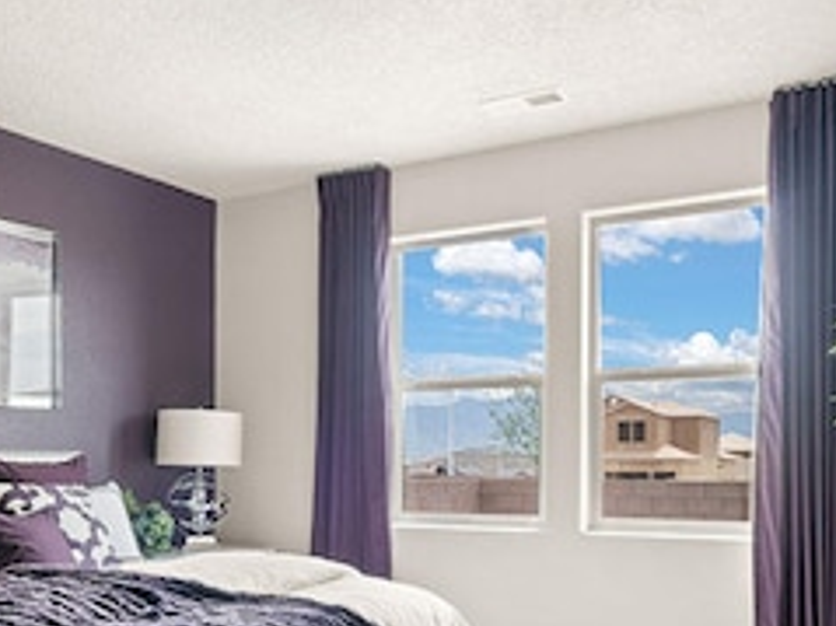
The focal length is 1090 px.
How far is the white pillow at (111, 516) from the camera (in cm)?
414.8
